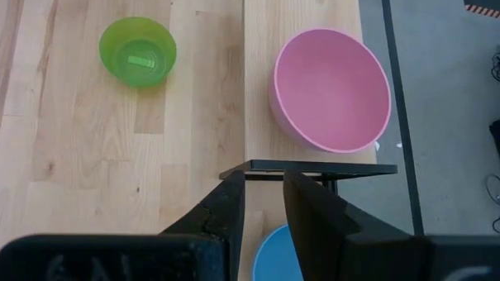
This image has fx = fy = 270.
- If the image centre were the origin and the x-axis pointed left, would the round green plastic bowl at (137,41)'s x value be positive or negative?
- Positive.
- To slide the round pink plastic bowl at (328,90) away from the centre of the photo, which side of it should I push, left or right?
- Left.
